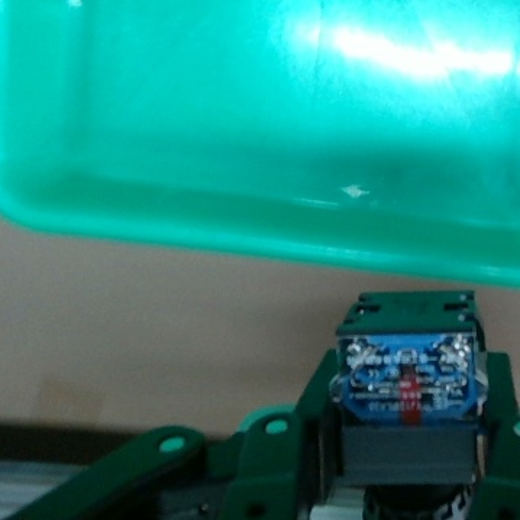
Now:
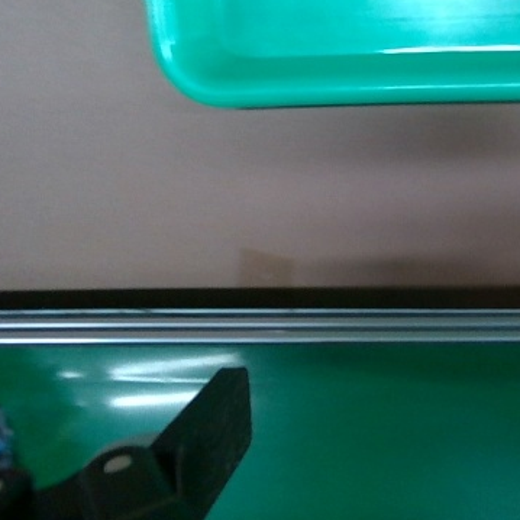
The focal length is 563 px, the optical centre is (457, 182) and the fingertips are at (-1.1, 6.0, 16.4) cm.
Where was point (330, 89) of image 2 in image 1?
[168, 232]
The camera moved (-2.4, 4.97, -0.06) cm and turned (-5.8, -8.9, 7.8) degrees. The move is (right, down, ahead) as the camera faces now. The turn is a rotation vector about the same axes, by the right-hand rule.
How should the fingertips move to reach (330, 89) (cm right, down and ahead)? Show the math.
Match in image 1: (168, 232)
Lens distortion: small
Without the rotation = (168, 232) rotated by (5.8, 8.9, -7.8) degrees = (277, 204)
Parallax in y = 204 - 89 = 115 px
Pixels from centre = 204 - 182 = 22 px
Depth = (focal length * move down - pixels from centre * move ahead) / parallax = (563 * 4.97 - 22 * (-0.06)) / 115 = (2798.11 - (-1.32)) / 115 = 2799.43 / 115 = 24.3 cm
Right of the camera = (x - centre x) * depth / focal length = (330 - 457) * 24.3 / 563 = -5.5 cm
Down from the camera = (y - centre y) * depth / focal length = (89 - 182) * 24.3 / 563 = -4.0 cm
Offset = (right, down, depth) - fingertips = (-5.5, -4.0, 24.3) - (-1.1, 6.0, 16.4) = (-4.4, -10.0, 7.9) cm
Would closing now pinch that exact spot? no
